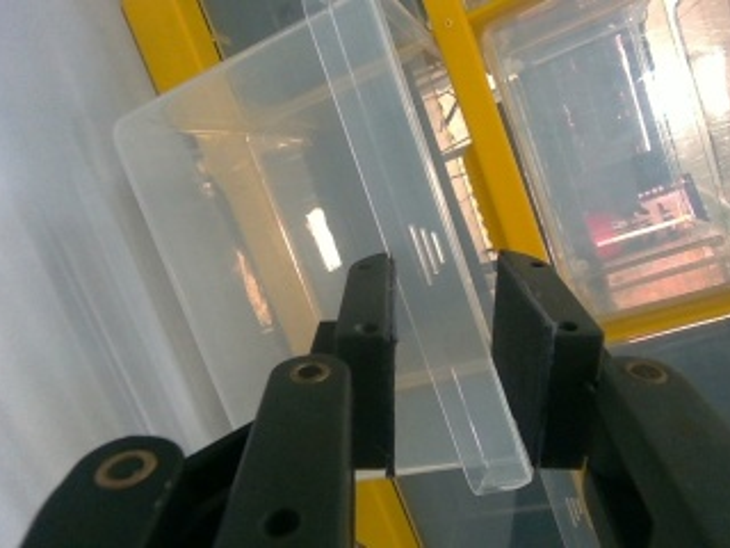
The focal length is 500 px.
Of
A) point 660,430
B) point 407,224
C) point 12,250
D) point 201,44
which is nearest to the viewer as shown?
point 660,430

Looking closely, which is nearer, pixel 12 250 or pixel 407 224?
pixel 407 224

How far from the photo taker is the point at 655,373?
0.068m

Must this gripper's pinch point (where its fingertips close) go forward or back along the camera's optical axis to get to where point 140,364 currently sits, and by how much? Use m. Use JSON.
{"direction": "forward", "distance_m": 0.048}

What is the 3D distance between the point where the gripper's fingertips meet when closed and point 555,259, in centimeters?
8.7

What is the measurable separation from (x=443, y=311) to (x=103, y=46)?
0.161 metres

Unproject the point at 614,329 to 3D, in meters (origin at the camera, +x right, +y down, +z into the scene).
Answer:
(0.092, 0.021, 0.176)

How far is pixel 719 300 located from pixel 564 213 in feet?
0.200

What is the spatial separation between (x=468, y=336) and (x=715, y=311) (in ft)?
0.361

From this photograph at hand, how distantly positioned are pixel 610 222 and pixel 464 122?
6.7 cm

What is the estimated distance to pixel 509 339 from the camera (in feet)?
0.306

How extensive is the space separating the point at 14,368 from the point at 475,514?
189mm

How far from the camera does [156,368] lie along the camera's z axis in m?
0.164

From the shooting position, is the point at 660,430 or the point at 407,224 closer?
the point at 660,430

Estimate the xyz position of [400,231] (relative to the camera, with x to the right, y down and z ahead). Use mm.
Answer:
(8, -9, 111)

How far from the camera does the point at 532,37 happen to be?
0.573 feet

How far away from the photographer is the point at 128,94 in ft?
0.619

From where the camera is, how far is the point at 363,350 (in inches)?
3.03

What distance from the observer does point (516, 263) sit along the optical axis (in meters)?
0.097

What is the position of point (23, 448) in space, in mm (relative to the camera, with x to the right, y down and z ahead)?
(-81, 42, 125)

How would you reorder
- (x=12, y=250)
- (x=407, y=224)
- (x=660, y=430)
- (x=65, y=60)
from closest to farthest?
(x=660, y=430), (x=407, y=224), (x=12, y=250), (x=65, y=60)

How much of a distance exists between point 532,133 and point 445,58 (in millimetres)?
41

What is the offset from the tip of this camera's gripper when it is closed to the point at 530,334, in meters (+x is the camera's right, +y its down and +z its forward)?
(0.011, 0.004, -0.029)

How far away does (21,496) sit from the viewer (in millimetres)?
121

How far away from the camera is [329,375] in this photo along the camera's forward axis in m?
0.070

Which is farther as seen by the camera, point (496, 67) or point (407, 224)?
point (496, 67)

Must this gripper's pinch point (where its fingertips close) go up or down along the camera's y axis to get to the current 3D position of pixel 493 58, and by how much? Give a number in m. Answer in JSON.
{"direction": "up", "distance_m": 0.082}
